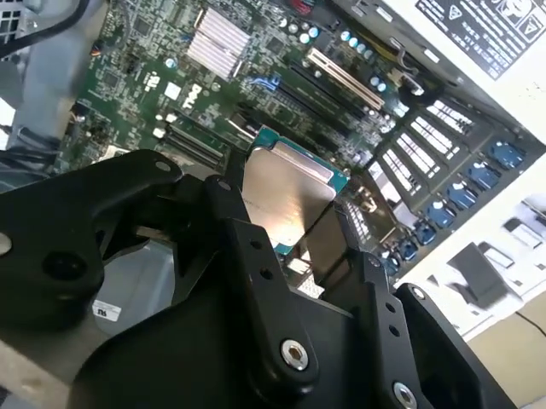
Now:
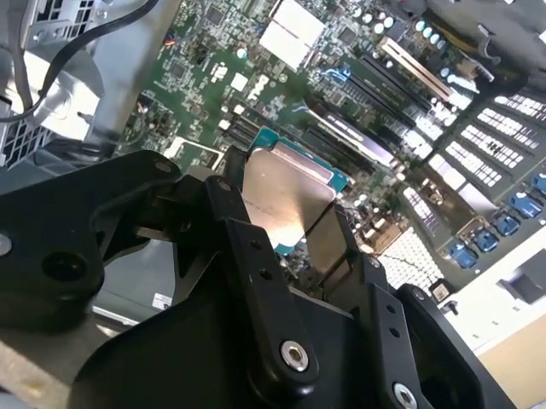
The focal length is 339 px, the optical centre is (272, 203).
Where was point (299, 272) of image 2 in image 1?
hidden
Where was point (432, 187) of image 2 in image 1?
[367, 194]
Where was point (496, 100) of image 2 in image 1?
[428, 109]
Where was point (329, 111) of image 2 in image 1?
[248, 121]
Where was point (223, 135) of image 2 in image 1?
[160, 143]
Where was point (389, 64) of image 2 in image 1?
[317, 73]
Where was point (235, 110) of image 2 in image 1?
[167, 119]
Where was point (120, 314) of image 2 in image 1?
hidden
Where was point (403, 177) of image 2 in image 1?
hidden
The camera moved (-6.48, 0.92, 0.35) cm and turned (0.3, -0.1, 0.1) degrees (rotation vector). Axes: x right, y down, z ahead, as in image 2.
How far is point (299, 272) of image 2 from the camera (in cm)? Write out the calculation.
Same point in image 1: hidden, so can't triangulate
Estimated depth ≈ 44.9 cm
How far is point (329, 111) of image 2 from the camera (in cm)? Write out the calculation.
Same point in image 1: (248, 121)
Lens distortion: small
Without the rotation = (248, 121) rotated by (-0.3, 0.1, -0.1) degrees = (248, 123)
Disparity in x = 248 − 329 = -81 px
Pixels from centre = 248 − 272 = -24 px
Depth = (focal length × move right − pixels from centre × move ahead) ÷ disparity = (339 × (-6.48) − (-24) × 0.35) ÷ (-81) = (-2196.72 − (-8.4)) ÷ (-81) = -2188.32 ÷ (-81) = 27.0 cm
